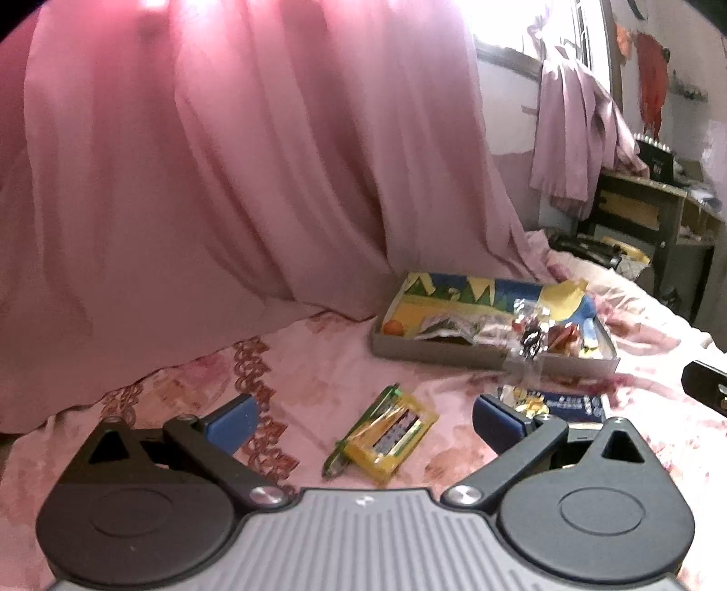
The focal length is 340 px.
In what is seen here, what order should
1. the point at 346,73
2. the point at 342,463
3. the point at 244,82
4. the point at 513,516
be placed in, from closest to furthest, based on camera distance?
the point at 513,516, the point at 342,463, the point at 244,82, the point at 346,73

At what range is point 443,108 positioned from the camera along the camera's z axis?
0.555 metres

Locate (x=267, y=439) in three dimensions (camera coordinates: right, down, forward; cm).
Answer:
(-10.0, 12.5, 31.5)

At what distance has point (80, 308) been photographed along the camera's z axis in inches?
15.05

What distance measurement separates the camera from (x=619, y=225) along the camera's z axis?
794 mm

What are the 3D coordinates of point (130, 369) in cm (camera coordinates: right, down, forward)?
(-30.9, 7.1, 36.0)

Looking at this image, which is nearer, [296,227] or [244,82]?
[244,82]

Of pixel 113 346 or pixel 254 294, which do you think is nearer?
pixel 113 346

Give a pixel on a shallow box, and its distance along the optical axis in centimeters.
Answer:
(493,359), 41.1 centimeters

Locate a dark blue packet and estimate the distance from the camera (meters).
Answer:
(555, 403), 0.351 meters

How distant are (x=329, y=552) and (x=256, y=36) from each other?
1.969 ft

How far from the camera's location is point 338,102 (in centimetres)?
49.4

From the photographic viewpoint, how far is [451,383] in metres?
0.390

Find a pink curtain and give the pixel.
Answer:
(227, 182)

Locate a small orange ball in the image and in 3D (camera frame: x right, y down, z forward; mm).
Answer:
[393, 328], at (40, 19, 485)

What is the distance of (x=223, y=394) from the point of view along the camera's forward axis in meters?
0.369

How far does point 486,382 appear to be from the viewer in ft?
1.328

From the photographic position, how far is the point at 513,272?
65.7cm

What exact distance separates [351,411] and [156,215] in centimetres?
42.0

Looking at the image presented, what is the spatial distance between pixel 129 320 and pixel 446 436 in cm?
46.9

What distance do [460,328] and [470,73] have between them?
1.506ft
